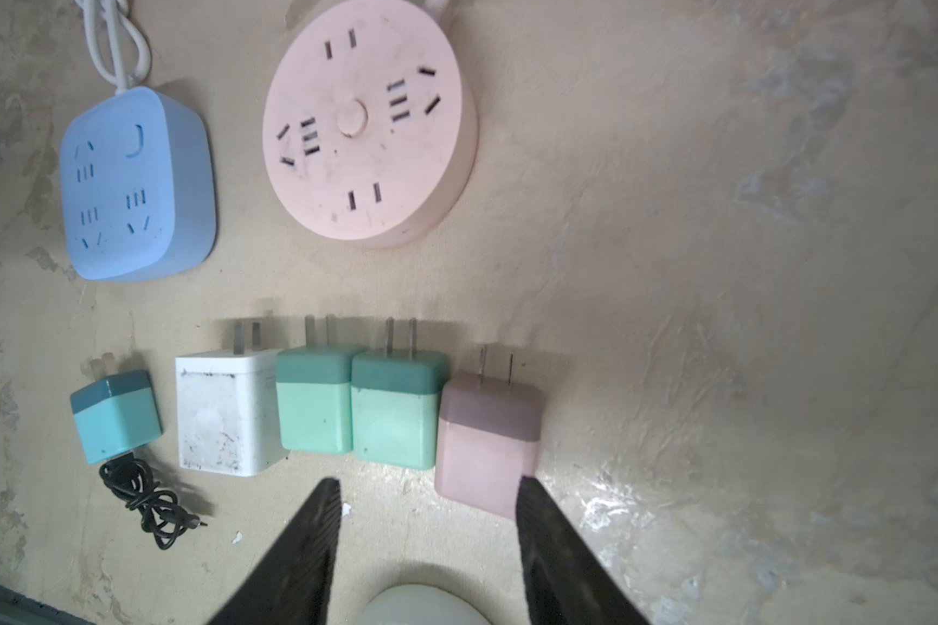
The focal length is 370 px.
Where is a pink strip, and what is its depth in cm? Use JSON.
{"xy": [364, 121], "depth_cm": 16.0}
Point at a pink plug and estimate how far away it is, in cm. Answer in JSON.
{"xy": [487, 442], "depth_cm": 14.8}
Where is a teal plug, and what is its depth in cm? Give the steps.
Position in the image: (114, 413)
Opposite edges: (105, 378), (128, 451)
Size in pixels = √((128 - 105)² + (451 - 378)²) = 77 px
True size ≈ 4.4 cm
Distance from the camera = focal length × true size / size in pixels = 370 × 4.4 / 77 = 21.1 cm
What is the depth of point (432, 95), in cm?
14.9
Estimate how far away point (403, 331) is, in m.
0.187
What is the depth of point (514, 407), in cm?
14.7
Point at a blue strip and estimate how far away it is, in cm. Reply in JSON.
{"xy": [135, 182], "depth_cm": 20.6}
